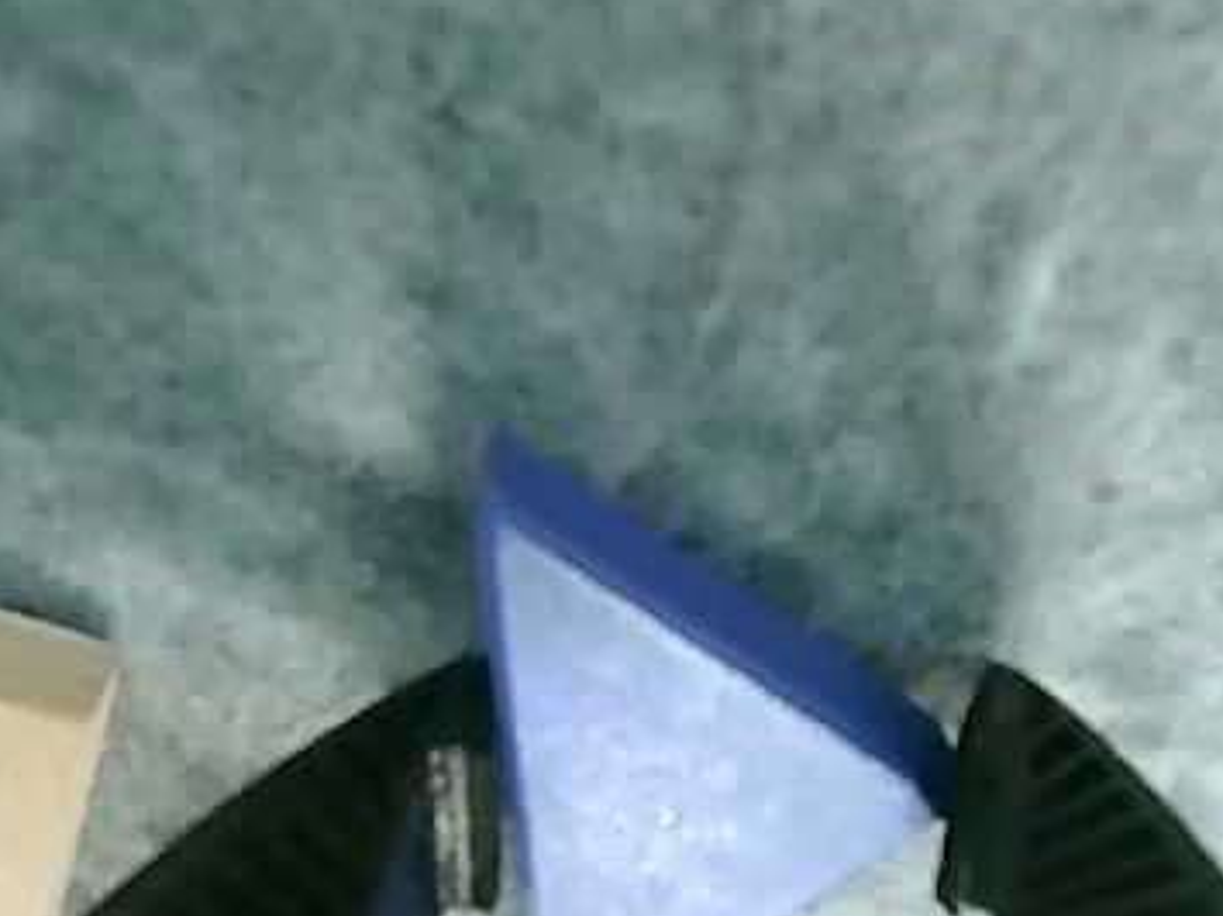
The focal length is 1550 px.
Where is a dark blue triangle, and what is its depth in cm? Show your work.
Pixel: (659, 807)
Edge pixels: (501, 754), (908, 699)
Apparent span = √((908 - 501)² + (754 - 699)²) = 411 px
Physical span ≈ 3.1 cm
Depth = focal length × physical span / apparent span = 1550 × 3.1 / 411 = 11.7 cm
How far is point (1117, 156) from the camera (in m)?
0.099
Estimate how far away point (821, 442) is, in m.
0.112
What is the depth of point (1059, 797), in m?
0.105
